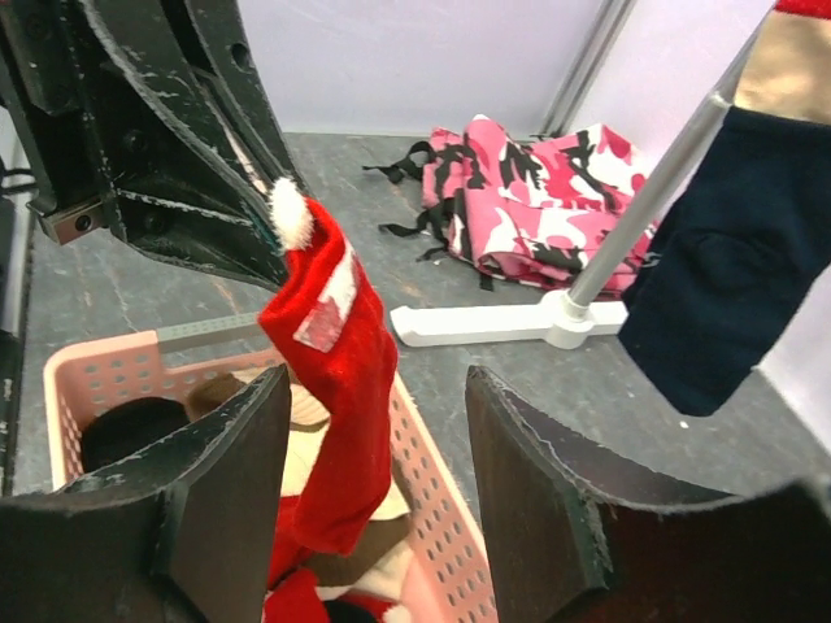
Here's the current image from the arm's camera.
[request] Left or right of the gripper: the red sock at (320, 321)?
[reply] Left.
